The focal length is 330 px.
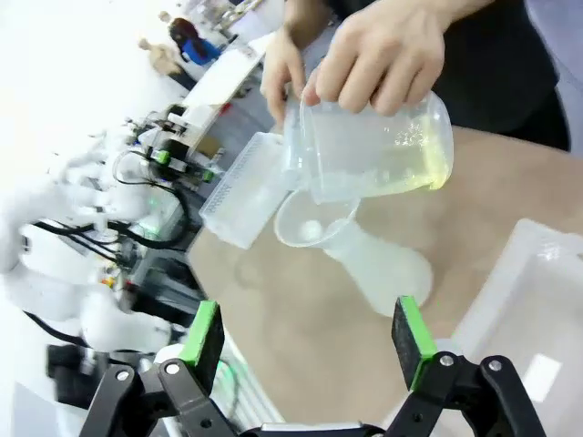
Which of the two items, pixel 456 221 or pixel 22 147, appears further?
pixel 22 147

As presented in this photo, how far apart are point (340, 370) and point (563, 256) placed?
1.172 feet

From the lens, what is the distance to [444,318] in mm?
397

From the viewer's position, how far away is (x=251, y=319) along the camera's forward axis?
65.7 cm

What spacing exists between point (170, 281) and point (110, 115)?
102.06 inches

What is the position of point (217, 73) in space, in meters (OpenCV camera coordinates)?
(-0.546, -1.067, 2.152)

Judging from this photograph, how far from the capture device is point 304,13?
455 millimetres

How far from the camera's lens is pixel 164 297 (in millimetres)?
2039

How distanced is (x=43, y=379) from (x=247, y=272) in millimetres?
2608

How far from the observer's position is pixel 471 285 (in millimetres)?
391

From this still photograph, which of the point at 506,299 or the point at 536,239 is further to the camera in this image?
the point at 506,299

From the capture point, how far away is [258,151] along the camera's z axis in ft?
3.03

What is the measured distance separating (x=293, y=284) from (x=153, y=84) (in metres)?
3.88

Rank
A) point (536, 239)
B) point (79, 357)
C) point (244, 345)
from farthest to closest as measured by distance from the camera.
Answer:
point (79, 357) > point (244, 345) > point (536, 239)

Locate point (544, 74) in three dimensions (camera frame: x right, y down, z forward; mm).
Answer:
(429, -254, 405)

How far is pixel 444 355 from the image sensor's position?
0.329 ft

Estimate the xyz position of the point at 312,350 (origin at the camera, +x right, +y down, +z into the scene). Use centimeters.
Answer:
(3.2, 21.1, 51.8)

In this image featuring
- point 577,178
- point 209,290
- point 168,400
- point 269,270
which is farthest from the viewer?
point 209,290

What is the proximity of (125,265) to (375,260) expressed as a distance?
191.7 centimetres

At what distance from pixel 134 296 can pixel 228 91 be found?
1.51 meters

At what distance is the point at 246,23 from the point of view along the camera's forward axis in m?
3.24

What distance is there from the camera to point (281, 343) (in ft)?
1.87

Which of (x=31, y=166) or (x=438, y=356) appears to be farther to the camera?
(x=31, y=166)
